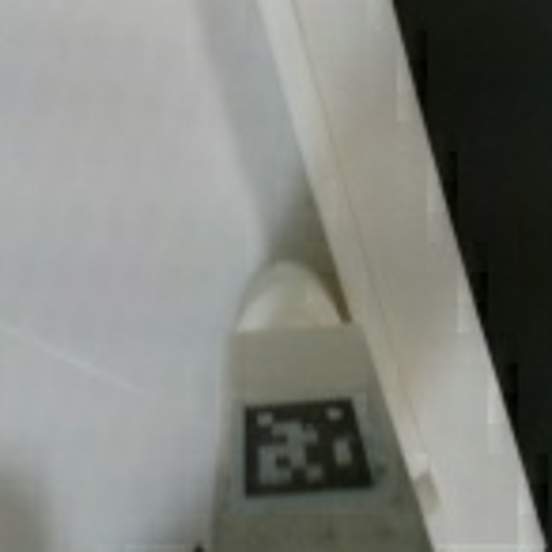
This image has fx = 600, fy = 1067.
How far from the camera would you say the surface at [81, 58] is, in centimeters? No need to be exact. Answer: 16 centimeters
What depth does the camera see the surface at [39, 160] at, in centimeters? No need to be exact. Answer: 17 centimeters
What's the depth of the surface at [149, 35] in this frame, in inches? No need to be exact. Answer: 6 inches
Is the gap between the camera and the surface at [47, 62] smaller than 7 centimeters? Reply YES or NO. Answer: NO
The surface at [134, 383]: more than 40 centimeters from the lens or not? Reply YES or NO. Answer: NO
